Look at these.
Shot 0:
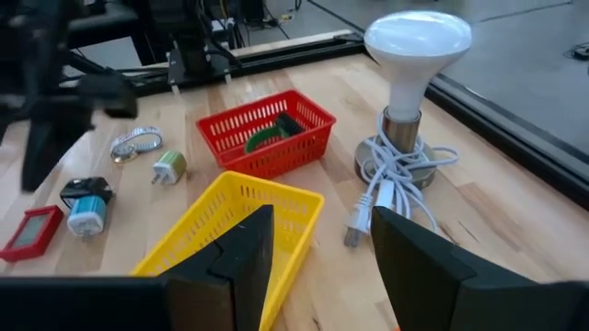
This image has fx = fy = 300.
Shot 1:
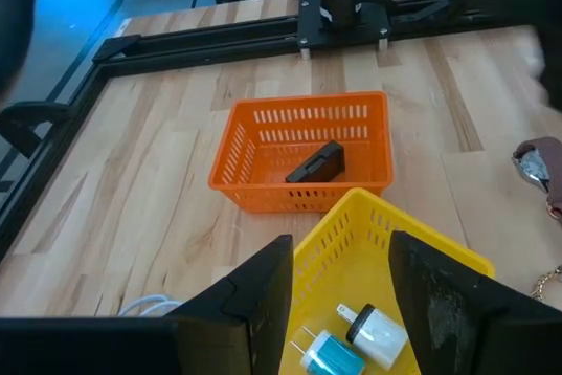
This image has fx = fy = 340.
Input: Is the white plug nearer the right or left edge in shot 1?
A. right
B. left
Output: A. right
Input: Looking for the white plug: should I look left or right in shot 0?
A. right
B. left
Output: B. left
